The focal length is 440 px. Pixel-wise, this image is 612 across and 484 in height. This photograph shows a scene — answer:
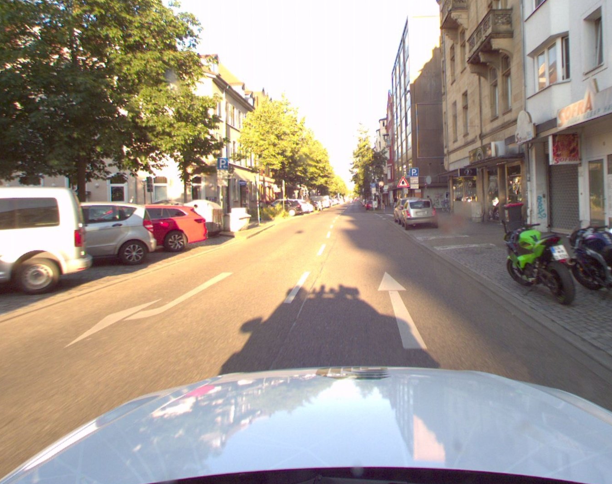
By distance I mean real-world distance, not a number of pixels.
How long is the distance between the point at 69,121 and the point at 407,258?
36.5 ft

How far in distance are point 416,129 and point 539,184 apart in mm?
35970

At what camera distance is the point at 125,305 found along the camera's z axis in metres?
7.07

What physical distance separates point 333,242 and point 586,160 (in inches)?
344

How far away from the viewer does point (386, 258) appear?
11.7 meters

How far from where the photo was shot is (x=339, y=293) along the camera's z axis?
7.50 metres

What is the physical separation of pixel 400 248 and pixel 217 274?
647 cm

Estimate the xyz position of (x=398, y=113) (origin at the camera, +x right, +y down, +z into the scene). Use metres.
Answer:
(15.00, -20.26, 67.37)

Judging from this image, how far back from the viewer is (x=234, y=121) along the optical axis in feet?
158

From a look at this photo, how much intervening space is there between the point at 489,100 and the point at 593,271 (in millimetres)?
16989

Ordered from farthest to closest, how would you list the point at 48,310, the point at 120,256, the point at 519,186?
the point at 519,186 > the point at 120,256 > the point at 48,310

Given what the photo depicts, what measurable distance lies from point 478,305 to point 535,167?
39.0 feet

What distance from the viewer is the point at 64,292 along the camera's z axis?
8197 millimetres

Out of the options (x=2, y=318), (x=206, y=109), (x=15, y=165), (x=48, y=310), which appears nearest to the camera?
(x=2, y=318)

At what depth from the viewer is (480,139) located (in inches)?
879

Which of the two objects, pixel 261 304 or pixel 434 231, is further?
pixel 434 231

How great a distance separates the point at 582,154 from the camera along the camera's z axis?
40.5 feet

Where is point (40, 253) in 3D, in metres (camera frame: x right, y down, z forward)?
(-4.56, 0.17, 8.17)

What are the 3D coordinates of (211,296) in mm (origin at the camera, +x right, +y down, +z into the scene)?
(-1520, 863, 7598)

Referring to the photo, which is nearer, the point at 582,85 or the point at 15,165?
the point at 582,85

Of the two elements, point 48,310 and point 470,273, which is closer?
point 48,310

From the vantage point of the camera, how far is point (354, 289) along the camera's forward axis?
25.3ft

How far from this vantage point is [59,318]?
6.44 m
